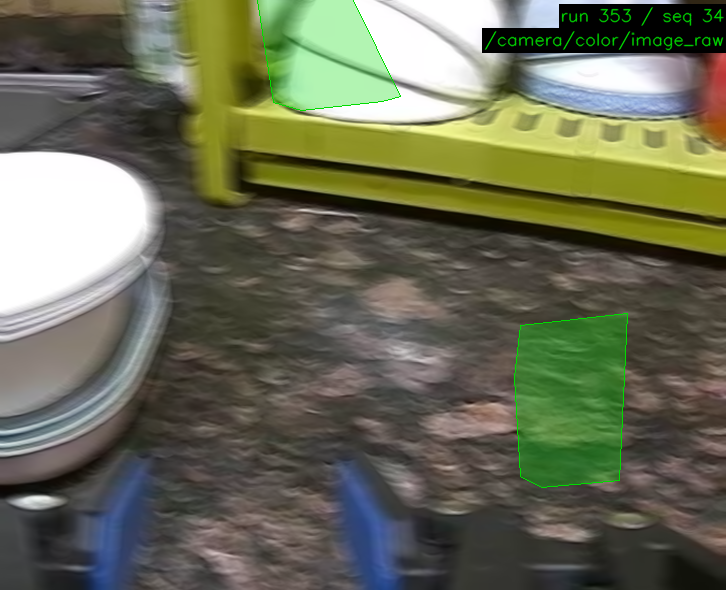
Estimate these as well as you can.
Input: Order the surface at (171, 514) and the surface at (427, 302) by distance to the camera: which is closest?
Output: The surface at (171, 514).
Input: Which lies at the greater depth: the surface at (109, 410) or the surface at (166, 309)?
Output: The surface at (166, 309).
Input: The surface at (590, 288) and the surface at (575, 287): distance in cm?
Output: 0.8 centimeters.
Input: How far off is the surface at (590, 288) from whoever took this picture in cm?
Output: 37.3 centimeters.
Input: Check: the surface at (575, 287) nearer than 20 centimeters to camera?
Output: Nope.
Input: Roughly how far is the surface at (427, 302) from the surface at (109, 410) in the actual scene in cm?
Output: 16.2 centimeters.
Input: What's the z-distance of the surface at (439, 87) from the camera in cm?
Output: 40.6 centimeters.
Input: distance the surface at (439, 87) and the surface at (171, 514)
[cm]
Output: 26.0 centimeters.
